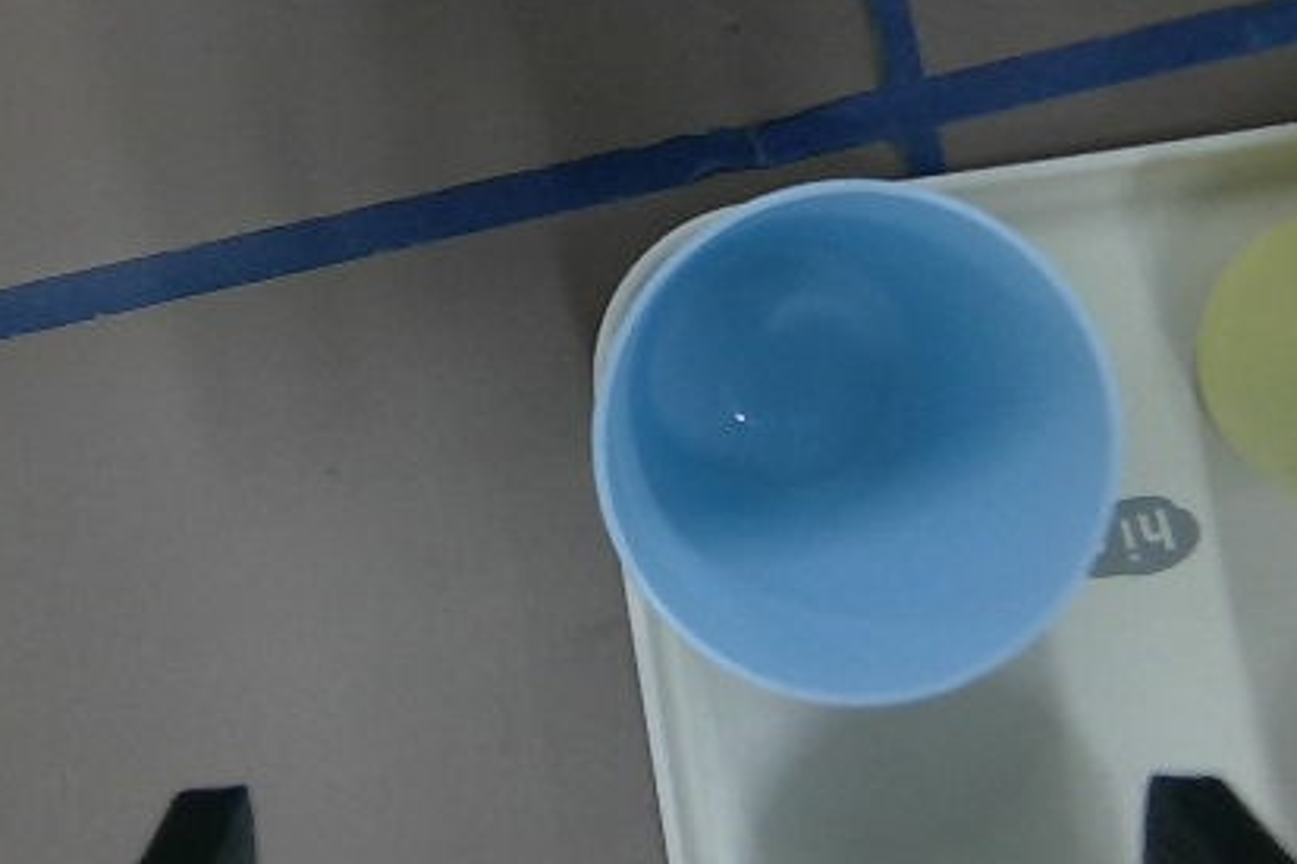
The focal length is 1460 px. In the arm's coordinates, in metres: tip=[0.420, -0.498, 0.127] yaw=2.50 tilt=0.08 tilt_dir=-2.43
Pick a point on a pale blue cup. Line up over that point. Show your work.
Pale blue cup: at (858, 428)
Where the gripper would land: (633, 549)
Offset right in the image ≈ 0.045 m
Offset up in the image ≈ 0.025 m
Image right, in the arm's axes = (cos(yaw), sin(yaw)) = (cos(2.50), sin(2.50)) = (-0.801, 0.598)
Image up, in the arm's axes = (-sin(yaw), cos(yaw)) = (-0.598, -0.801)
Move = offset right × image right + offset up × image up = 0.045 × (-0.801, 0.598) + 0.025 × (-0.598, -0.801) = (-0.051, 0.007) m
Target = tip + move = (0.420, -0.498) + (-0.051, 0.007) = (0.369, -0.491) m
Distance to move = √((-0.051)² + 0.007²) = 0.051 m
Lined up before moving (within 0.02 m)? 0.051 ≥ 0.02, so no
